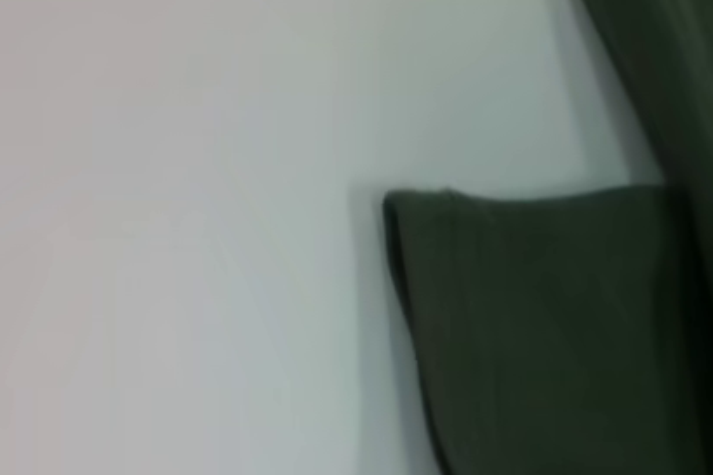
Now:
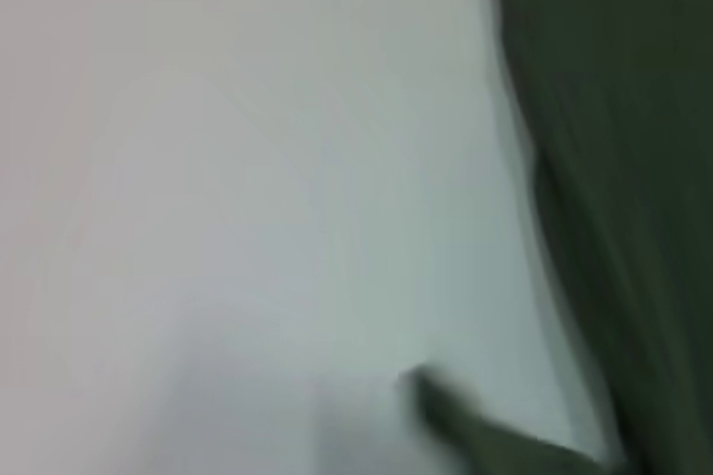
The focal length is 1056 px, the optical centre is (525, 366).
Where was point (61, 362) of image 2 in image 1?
out of view
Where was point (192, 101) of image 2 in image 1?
out of view
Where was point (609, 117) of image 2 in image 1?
out of view
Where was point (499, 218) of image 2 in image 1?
out of view
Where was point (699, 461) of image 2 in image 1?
[709, 169]
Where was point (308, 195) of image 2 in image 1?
out of view
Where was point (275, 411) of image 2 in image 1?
[158, 17]
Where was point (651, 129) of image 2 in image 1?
out of view
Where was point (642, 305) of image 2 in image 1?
out of view
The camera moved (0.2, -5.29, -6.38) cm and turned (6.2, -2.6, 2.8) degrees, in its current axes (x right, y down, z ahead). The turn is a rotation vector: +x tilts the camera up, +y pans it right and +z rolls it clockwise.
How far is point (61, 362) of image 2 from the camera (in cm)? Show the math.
In image 1: out of view, so can't triangulate
Depth ≈ 25.8 cm
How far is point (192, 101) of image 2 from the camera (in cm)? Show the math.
In image 1: out of view, so can't triangulate
Depth ≈ 31.3 cm
